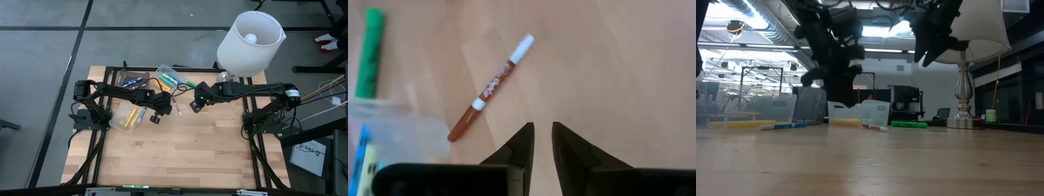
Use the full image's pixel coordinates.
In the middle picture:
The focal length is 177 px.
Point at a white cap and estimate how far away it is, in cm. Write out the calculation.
Location: (522, 49)
Edge pixels: (513, 62), (532, 35)
Apparent size = sqrt((532 - 513)^2 + (62 - 35)^2) = 33 px
Actual size ≈ 3.2 cm
Depth = focal length * actual size / apparent size = 177 * 3.2 / 33 = 17.2 cm
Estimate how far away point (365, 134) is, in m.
0.214
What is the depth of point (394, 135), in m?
0.220
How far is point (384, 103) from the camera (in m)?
0.232
